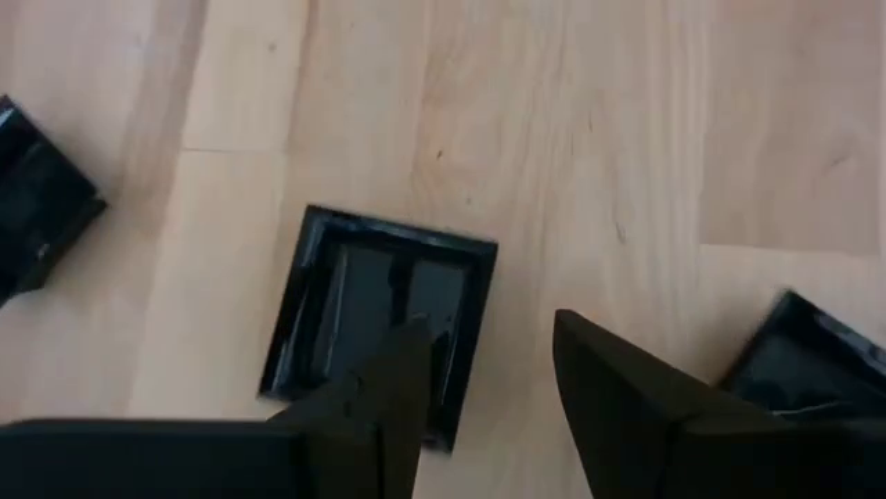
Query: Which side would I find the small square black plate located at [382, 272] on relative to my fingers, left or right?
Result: left
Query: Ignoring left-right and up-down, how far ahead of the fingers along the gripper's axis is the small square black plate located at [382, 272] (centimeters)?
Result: 4cm
